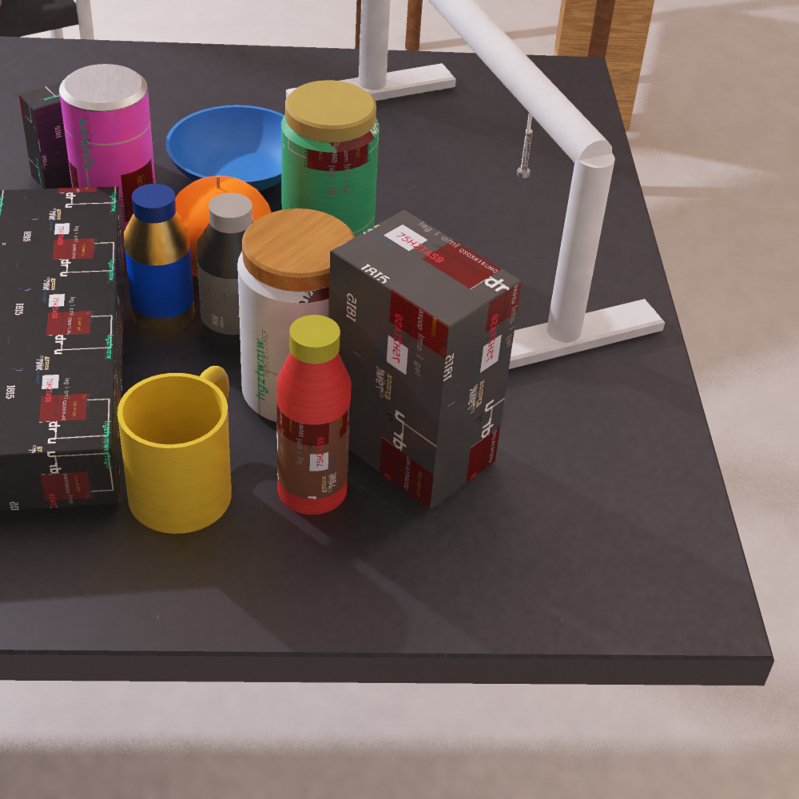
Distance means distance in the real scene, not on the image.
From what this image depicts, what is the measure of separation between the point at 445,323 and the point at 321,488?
15.1cm

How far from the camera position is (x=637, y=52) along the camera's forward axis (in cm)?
233.2

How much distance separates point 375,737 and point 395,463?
2.249ft

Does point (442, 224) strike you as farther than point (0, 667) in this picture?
Yes

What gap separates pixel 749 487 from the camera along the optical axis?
5.916 feet

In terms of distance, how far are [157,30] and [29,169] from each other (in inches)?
61.72

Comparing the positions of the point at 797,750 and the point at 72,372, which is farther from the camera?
the point at 797,750

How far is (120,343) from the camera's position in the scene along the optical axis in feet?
3.171

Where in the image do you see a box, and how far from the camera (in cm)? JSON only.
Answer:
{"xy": [423, 353], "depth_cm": 81.1}

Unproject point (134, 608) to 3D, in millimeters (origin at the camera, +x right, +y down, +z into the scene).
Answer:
(-161, 127, 817)

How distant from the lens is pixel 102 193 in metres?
1.042

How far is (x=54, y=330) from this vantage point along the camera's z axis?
3.025 feet

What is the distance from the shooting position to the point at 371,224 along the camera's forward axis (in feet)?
3.541

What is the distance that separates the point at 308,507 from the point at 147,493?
105 mm

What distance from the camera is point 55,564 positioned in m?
0.839

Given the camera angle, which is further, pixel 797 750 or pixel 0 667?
pixel 797 750

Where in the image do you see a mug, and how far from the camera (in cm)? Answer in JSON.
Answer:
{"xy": [180, 471], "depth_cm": 82.4}

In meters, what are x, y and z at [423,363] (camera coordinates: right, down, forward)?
(0.014, -0.022, 0.816)

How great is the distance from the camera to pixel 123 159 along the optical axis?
1.038 meters
